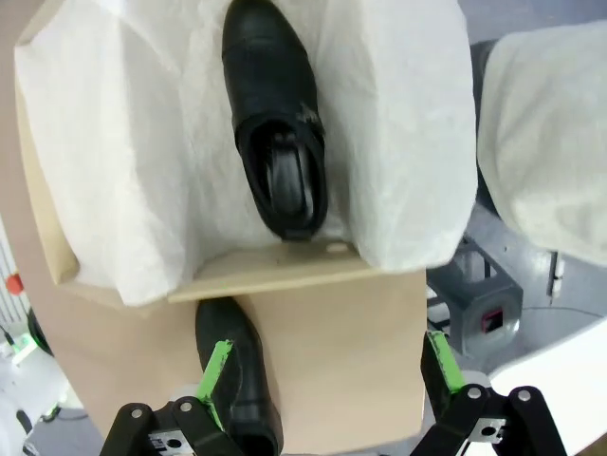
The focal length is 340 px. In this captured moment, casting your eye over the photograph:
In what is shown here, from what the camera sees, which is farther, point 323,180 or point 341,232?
point 341,232

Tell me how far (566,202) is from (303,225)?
303 mm

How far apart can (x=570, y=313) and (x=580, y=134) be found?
73.69 inches

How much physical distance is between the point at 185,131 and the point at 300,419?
44.9 cm

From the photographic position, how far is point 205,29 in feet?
1.091

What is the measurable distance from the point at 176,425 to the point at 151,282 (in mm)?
217

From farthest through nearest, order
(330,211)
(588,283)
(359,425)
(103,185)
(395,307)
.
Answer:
(588,283) → (359,425) → (395,307) → (330,211) → (103,185)

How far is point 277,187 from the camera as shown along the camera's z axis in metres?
0.308

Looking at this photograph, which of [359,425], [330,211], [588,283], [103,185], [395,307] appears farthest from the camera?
[588,283]

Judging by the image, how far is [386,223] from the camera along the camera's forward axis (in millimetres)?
282

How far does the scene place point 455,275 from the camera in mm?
1146

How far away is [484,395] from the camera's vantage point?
84 mm

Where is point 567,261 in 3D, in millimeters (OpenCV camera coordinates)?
(1399, 136, 1426)

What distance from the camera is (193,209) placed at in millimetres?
361

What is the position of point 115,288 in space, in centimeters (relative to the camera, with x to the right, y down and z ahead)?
(-21.2, 5.9, 34.6)

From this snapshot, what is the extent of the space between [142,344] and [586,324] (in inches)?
91.67

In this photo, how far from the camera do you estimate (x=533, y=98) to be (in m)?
0.330

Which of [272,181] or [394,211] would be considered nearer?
[394,211]

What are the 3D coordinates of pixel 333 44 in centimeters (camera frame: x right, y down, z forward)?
(2.8, -17.5, 27.9)

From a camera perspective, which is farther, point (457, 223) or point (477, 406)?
point (457, 223)

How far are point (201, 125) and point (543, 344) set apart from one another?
2.070 m

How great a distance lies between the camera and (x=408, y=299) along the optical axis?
1.448ft

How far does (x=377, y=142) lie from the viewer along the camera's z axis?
0.264m
